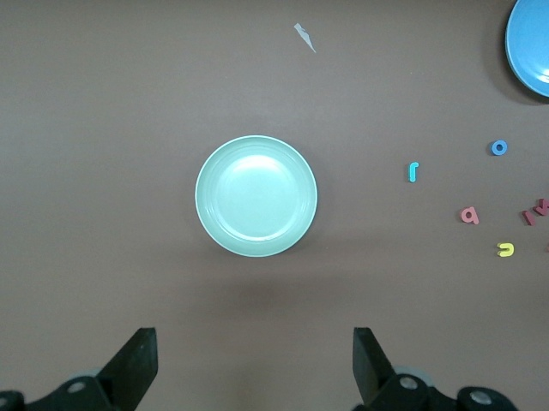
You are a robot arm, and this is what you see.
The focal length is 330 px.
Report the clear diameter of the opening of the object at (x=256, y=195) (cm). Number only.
18.4
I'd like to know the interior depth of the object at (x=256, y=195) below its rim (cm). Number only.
1.7
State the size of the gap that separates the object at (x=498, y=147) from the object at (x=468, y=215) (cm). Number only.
9.2
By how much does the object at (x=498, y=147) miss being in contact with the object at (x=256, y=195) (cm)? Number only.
29.9
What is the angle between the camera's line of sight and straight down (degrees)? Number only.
6
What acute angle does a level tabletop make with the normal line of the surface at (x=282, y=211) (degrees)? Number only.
88
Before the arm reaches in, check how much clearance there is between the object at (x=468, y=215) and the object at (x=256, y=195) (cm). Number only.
24.8
